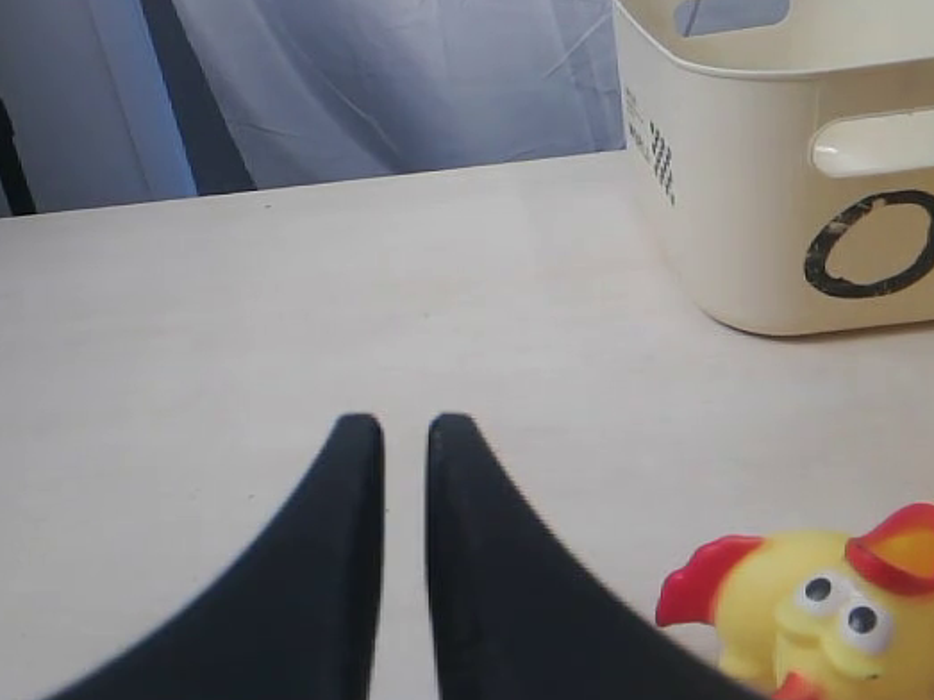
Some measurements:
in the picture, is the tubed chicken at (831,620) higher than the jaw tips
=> No.
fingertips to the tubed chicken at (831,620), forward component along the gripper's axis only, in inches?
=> Still 3.2 inches.
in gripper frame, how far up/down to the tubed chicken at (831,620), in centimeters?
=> The gripper should go 10.3 centimeters down.
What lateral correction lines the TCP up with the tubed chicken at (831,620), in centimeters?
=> Just about 11.2 centimeters right.
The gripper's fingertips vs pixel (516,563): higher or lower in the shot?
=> In the shot, the gripper's fingertips appear higher than pixel (516,563).
